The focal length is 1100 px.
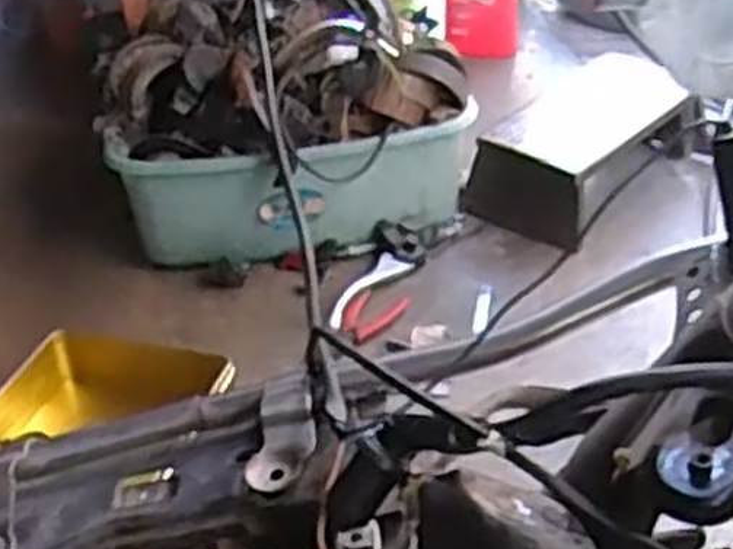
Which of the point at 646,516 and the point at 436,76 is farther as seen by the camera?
the point at 436,76

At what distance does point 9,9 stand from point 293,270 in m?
1.054

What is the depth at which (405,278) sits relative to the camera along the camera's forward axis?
131.5 centimetres

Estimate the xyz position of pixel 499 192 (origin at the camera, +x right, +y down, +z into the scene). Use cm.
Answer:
(17.1, -10.5, 142.3)

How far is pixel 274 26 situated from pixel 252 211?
218 millimetres

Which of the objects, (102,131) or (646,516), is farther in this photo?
(102,131)

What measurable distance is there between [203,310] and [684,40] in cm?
103.8

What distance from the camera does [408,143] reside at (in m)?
1.314

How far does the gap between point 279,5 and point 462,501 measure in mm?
918

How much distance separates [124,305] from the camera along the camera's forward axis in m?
1.304

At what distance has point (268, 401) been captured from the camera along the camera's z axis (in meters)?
0.582

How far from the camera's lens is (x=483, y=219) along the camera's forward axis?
144.2 cm

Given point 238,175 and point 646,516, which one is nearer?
point 646,516

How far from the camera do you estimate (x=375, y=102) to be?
1.273 meters

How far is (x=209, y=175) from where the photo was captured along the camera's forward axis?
1.296 meters

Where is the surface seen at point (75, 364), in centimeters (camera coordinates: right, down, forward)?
(-31.2, 9.7, 118.6)

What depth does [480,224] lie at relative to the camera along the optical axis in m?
1.427

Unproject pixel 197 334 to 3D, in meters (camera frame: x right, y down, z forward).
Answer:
(-0.200, 0.071, 1.308)

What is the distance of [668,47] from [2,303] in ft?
3.723

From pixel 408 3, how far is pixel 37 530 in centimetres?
113.6

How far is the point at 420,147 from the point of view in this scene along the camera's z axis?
52.50 inches
